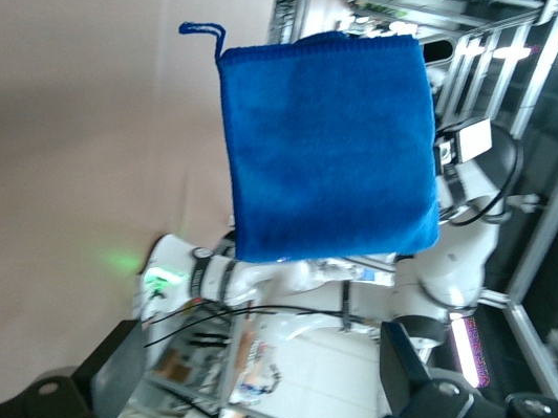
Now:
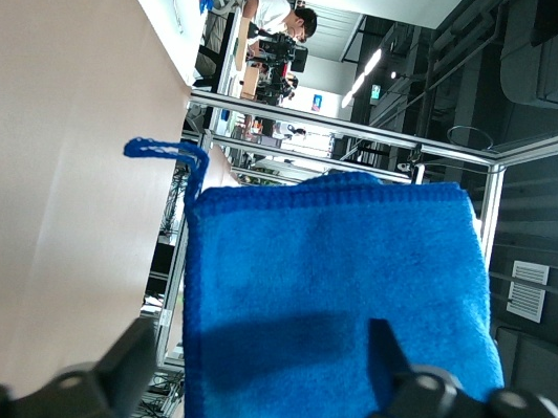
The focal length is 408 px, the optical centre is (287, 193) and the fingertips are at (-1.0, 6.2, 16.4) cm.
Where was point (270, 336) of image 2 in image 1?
[273, 137]
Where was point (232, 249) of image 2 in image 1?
[246, 85]
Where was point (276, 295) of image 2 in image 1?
[275, 113]
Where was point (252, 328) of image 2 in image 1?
[262, 132]
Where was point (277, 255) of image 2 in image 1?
[273, 88]
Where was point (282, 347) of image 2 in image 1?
[280, 143]
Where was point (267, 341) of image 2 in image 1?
[272, 139]
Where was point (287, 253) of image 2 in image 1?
[280, 86]
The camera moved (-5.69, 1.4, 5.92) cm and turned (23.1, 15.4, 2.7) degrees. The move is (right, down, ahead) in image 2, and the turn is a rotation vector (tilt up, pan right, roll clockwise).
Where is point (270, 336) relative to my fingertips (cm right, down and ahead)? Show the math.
Match in image 1: (273, 137)
Lens distortion: small
With the camera's turn undone = (273, 137) rotated by (-23.1, -15.4, -2.7) degrees = (157, 310)
Parallax in x = 157 - 270 = -113 px
Pixels from centre = 157 - 287 = -130 px
Depth = (focal length * move right - pixels from centre * move ahead) / parallax = (408 * (-5.69) - (-130) * 5.92) / (-113) = (-2321.52 - (-769.6)) / (-113) = -1551.92 / (-113) = 13.7 cm
Right of the camera = (x - centre x) * depth / focal length = (270 - 287) * 13.7 / 408 = -0.6 cm
Down from the camera = (y - centre y) * depth / focal length = (336 - 193) * 13.7 / 408 = 4.8 cm
From the fingertips = (right, down, depth) - fingertips = (-0.6, 4.8, 13.7) - (-1.0, 6.2, 16.4) = (0.4, -1.4, -2.7) cm
Is that point where the fingertips would close? maybe
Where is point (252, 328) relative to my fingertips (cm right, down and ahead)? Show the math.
Match in image 1: (262, 132)
Lens distortion: small
With the camera's turn undone = (262, 132) rotated by (-23.1, -15.4, -2.7) degrees = (145, 306)
Parallax in x = 145 - 252 = -107 px
Pixels from centre = 145 - 287 = -142 px
Depth = (focal length * move right - pixels from centre * move ahead) / parallax = (408 * (-5.69) - (-142) * 5.92) / (-107) = (-2321.52 - (-840.64)) / (-107) = -1480.88 / (-107) = 13.8 cm
Right of the camera = (x - centre x) * depth / focal length = (252 - 287) * 13.8 / 408 = -1.2 cm
Down from the camera = (y - centre y) * depth / focal length = (328 - 193) * 13.8 / 408 = 4.6 cm
From the fingertips = (right, down, depth) - fingertips = (-1.2, 4.6, 13.8) - (-1.0, 6.2, 16.4) = (-0.2, -1.6, -2.6) cm
Is that point where the fingertips would close? no
